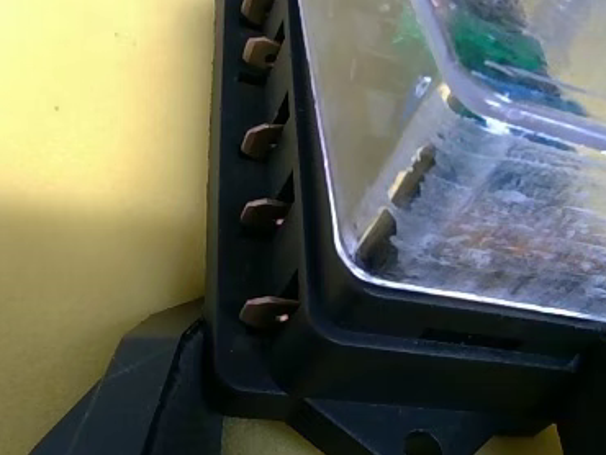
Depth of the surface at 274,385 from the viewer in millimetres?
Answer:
75 millimeters
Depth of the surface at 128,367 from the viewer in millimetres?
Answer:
69 millimeters
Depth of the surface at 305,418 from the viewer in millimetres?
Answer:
77 millimeters
